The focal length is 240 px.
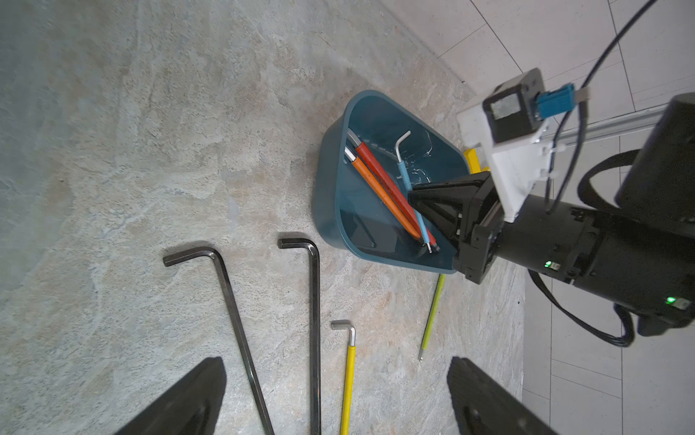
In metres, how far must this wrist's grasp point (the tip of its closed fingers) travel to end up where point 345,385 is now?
0.235

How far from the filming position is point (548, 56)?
17.08 inches

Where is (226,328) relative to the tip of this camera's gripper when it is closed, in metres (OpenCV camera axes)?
(-0.100, 0.033, 0.123)

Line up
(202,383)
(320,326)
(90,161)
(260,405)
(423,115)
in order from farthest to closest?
(423,115)
(320,326)
(260,405)
(90,161)
(202,383)

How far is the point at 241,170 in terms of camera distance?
0.229 m

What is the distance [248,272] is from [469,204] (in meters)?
0.219

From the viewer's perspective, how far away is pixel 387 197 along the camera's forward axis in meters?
0.331

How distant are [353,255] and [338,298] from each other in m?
0.052

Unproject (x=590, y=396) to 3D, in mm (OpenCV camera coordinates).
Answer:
(588, 362, 562)

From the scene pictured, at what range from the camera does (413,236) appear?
368 mm

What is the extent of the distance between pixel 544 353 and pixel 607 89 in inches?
22.87

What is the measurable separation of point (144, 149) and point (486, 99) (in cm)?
25.5

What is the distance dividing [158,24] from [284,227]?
0.185 m

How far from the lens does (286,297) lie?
253 mm

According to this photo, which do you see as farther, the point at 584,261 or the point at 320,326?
the point at 320,326

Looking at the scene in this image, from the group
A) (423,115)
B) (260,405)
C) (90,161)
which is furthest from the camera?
(423,115)

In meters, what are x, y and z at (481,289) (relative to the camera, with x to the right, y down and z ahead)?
(0.302, 0.119, 0.507)

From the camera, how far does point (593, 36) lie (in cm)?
39.3

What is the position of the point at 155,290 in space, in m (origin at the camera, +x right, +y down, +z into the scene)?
(-0.141, 0.045, 0.189)

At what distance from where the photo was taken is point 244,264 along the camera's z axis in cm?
22.9

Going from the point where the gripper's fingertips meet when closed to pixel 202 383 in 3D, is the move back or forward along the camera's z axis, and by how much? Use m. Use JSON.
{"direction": "back", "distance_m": 0.020}

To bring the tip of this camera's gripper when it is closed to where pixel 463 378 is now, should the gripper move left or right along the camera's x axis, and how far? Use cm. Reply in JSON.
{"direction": "right", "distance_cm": 4.4}

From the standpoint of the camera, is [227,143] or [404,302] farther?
[404,302]

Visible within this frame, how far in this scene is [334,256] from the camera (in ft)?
0.949

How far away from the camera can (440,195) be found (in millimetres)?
257

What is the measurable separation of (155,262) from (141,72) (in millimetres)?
138

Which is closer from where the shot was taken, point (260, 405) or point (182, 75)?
point (182, 75)
